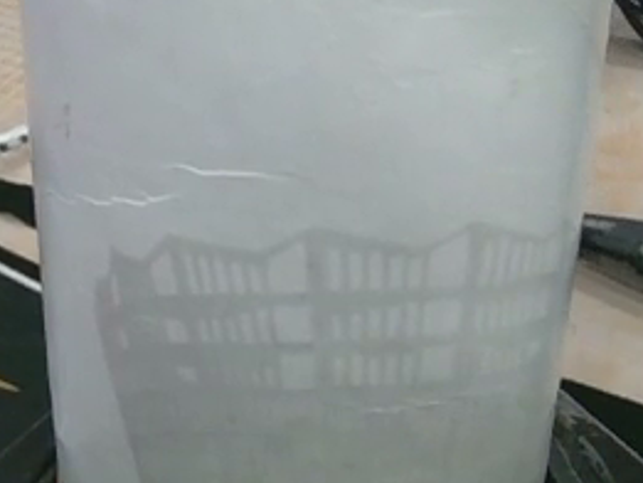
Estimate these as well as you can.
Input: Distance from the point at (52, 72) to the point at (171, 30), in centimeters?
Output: 1.3 centimeters
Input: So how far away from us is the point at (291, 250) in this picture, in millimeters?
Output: 86 millimeters
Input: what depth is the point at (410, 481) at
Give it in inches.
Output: 3.7 inches
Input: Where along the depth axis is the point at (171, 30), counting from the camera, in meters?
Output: 0.081 meters
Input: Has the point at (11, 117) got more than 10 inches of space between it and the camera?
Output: Yes
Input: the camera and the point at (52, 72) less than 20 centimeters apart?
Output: Yes
